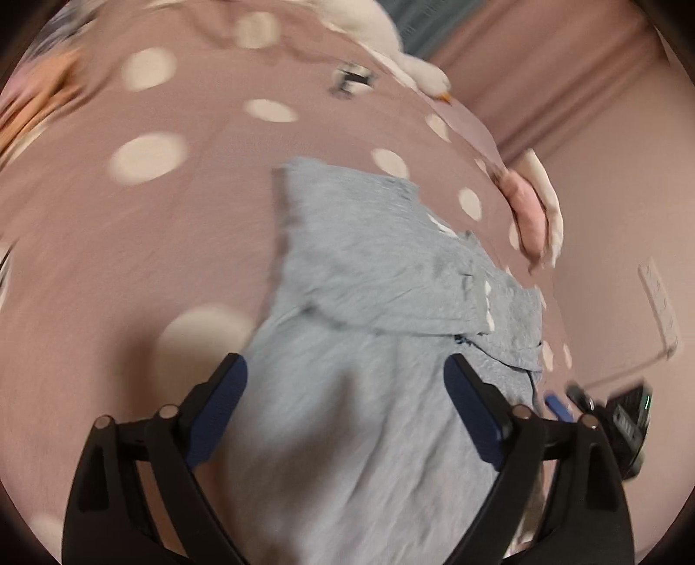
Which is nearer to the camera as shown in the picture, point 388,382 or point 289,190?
point 388,382

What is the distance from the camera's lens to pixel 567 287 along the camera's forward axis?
3.105 ft

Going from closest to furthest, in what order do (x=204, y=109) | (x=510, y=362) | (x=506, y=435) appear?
(x=506, y=435) < (x=204, y=109) < (x=510, y=362)

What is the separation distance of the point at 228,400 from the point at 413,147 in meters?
0.478

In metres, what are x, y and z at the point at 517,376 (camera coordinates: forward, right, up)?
(0.308, 0.237, -0.125)

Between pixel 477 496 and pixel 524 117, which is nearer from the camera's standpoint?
pixel 477 496

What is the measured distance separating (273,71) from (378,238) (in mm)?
330

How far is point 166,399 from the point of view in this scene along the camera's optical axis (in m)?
0.112

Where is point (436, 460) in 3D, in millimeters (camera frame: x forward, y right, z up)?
(180, 73, -143)

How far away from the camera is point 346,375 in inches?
7.08

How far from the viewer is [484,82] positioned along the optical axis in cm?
88.2

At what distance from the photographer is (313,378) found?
0.166 m

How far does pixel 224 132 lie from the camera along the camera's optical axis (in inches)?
9.09

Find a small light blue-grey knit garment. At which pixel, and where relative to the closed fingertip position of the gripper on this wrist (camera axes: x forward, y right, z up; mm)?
(369, 304), offset (78, 17, 21)

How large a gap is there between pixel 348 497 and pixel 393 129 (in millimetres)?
503

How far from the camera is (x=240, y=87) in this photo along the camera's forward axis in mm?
274

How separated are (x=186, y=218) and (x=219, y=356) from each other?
0.347ft

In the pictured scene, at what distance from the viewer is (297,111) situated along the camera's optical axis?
32.1 cm
